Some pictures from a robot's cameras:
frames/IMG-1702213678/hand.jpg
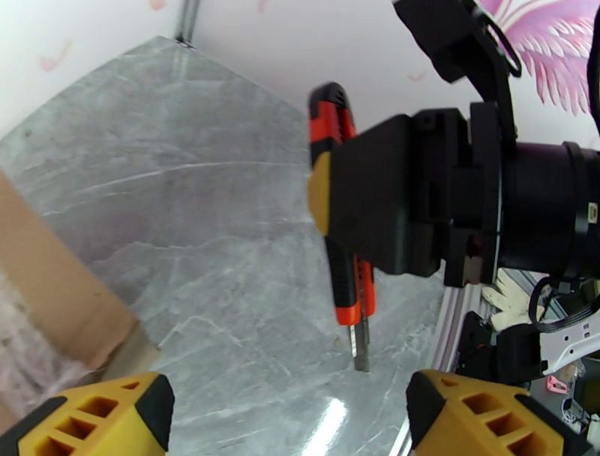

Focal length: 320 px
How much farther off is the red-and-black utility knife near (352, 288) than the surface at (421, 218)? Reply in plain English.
Roughly 1.9 in.

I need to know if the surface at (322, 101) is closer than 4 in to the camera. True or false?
false

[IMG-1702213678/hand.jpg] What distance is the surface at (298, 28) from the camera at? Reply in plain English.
About 18.4 in from the camera.

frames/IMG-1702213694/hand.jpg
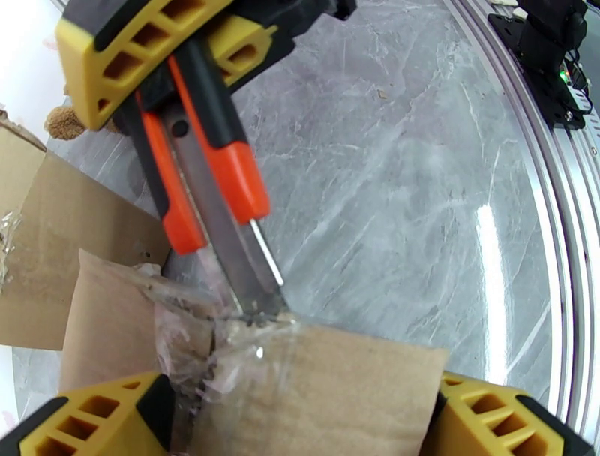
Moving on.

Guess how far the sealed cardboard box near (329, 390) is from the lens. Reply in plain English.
The camera is 2.8 in from the sealed cardboard box near (329, 390).

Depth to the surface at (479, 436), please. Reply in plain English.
Roughly 1.9 in from the viewpoint.

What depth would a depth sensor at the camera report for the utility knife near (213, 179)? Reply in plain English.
That's 3.2 in.

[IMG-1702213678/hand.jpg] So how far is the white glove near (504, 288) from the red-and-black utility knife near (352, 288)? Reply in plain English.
Best guess: 19.6 in.

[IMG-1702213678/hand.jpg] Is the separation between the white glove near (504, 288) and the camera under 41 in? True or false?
true

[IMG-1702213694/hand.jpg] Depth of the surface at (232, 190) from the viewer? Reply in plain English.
Its depth is about 3.0 in.

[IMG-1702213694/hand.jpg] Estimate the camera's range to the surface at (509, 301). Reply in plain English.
The depth is 7.9 in.

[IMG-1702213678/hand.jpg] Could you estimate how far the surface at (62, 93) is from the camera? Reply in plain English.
Roughly 14.4 in from the viewpoint.

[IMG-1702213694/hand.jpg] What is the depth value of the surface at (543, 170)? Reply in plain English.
It's 8.7 in away.

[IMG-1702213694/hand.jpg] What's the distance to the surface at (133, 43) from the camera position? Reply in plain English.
The camera is 2.4 in from the surface at (133, 43).

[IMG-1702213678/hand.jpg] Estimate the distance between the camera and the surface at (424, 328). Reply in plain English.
About 15.5 in from the camera.

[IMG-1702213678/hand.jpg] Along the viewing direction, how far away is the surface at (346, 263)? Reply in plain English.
Maybe 6.1 in.

